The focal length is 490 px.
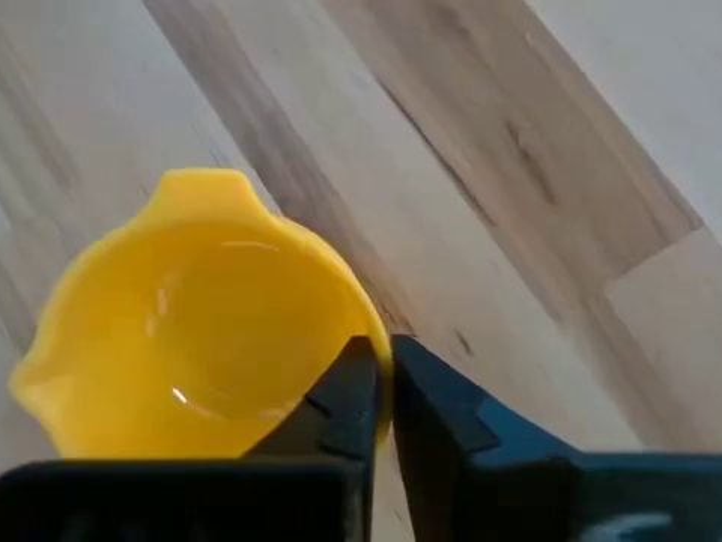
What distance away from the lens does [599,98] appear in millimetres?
131

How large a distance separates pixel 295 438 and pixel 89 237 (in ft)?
0.405

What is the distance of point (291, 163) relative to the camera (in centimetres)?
14.2

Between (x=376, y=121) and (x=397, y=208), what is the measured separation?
26 mm

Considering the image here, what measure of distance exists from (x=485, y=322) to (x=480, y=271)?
1.4 cm

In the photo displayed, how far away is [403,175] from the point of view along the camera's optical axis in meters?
0.138

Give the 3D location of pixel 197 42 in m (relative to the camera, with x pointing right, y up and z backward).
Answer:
(-0.051, 0.071, -0.148)

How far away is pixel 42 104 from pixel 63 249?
0.161 feet

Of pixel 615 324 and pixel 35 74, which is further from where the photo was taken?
pixel 35 74

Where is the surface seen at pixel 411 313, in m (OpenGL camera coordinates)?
(0.014, -0.012, -0.136)

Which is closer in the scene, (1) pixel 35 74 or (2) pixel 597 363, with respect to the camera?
(2) pixel 597 363

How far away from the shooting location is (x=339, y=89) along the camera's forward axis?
141 millimetres

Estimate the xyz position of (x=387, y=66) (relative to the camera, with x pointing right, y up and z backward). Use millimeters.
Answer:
(7, 58, -140)

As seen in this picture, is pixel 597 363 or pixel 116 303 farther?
pixel 597 363

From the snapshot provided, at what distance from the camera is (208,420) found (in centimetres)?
12.1

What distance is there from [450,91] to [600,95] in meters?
0.039

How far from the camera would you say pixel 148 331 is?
11.7 centimetres

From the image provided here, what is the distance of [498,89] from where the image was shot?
135 millimetres

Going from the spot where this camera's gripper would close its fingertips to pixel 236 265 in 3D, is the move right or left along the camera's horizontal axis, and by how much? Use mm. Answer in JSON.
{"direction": "left", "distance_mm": 36}

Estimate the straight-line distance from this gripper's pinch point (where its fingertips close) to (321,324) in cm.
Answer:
2.1

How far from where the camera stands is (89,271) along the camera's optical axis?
0.096m

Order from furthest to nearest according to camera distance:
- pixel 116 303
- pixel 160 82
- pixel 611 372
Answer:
1. pixel 160 82
2. pixel 611 372
3. pixel 116 303

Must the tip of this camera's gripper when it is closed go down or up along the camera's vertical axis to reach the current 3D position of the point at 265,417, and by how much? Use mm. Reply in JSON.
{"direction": "down", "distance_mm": 19}

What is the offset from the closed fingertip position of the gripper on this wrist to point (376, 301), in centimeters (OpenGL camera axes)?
(-0.1, 1.0, -2.8)

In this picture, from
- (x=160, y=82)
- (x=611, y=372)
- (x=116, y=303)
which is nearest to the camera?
(x=116, y=303)

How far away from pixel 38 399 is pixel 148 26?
0.118 meters

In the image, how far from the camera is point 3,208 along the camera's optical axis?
0.512 feet
